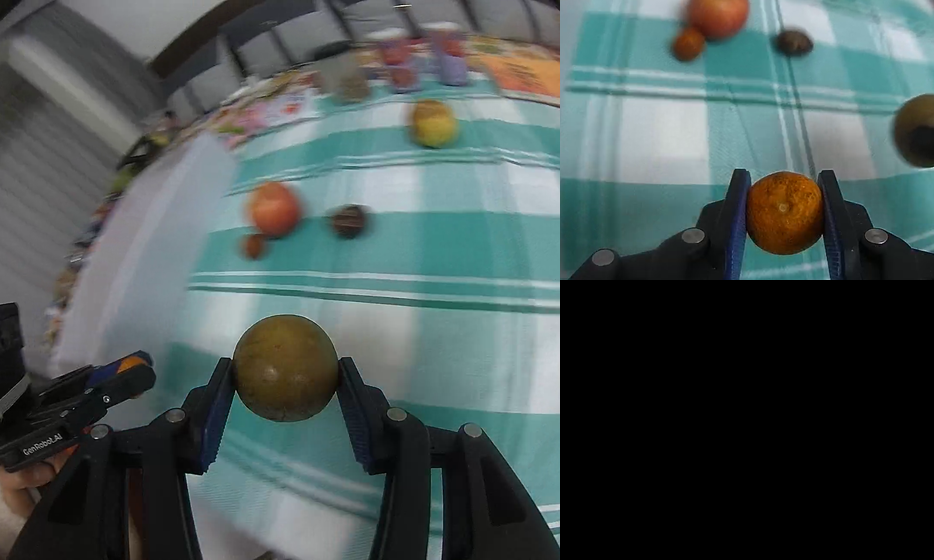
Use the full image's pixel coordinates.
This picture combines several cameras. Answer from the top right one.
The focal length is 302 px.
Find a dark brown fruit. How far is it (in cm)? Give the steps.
Location: (794, 42)
Endpoints: (772, 42), (813, 42)
Span in pixels = 813 - 772 = 41 px
True span: about 4.6 cm
Depth = focal length * true span / span in pixels = 302 * 4.6 / 41 = 33.9 cm
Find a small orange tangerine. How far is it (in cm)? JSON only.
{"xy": [783, 217], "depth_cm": 10.2}
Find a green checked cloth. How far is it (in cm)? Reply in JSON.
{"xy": [669, 130], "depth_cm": 23.7}
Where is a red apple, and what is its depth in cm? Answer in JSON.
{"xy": [718, 7], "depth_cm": 26.7}
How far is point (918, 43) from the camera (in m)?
0.474
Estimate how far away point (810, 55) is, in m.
0.349
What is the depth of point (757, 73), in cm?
30.4
